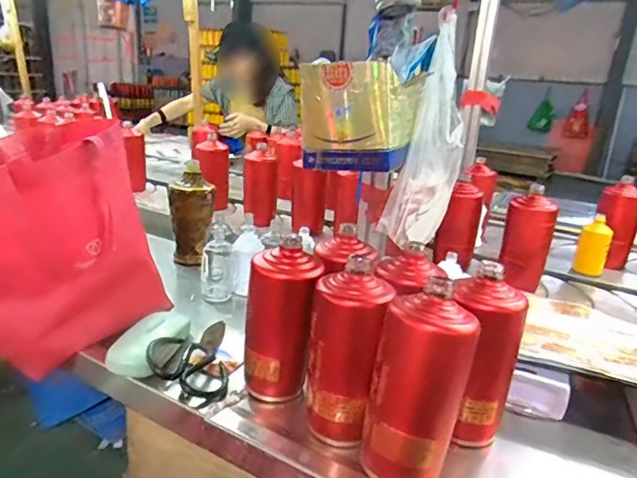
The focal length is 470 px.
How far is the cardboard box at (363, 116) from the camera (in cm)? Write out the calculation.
Edges: (300, 75), (427, 75)
Actual size ~ 17.6 cm
Size in pixels = 427 - 300 = 127 px
Distance = focal length * actual size / size in pixels = 470 * 17.6 / 127 = 65.1 cm
